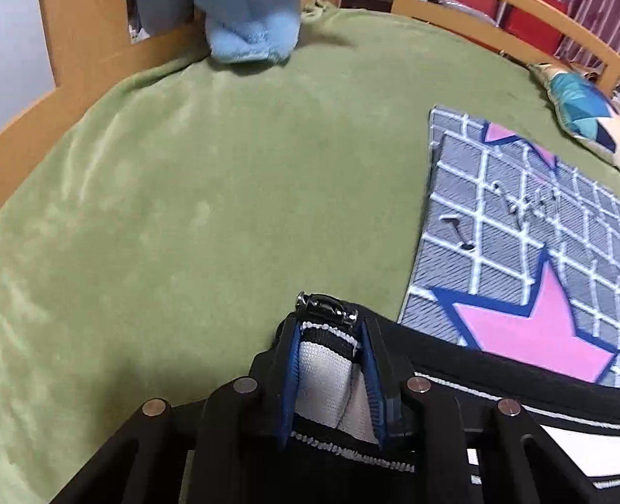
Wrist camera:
1. The surface at x=382, y=227 is how far from the surface at x=367, y=445? Give it in millimeters. No need to be exact. Answer in JSON.
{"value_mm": 132}
2. Work out how much farther the surface at x=164, y=161 lies from the camera than the surface at x=367, y=445 does. Give it in millimeters. No need to be exact. Answer in JSON.
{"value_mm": 113}
3. Of the two, the surface at x=157, y=74 and the surface at x=403, y=261, which one is farther back? Answer in JSON.
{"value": "surface at x=157, y=74"}
4. camera to the surface at x=382, y=227 distance pls
Give it in millimeters. No need to be exact. Answer in JSON.
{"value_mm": 191}
5. From this vantage point, how far off is the surface at x=291, y=259? Give it in millimeters. No need to be exact. Answer in JSON.
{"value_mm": 172}
6. Check whether the distance from the camera to the surface at x=541, y=315 is below 110 millimetres. Answer in JSON.
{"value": false}
7. how far between the surface at x=157, y=74 and the surface at x=291, y=259
Give it in millimeters. No need to be exact. Answer in JSON.
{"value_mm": 302}
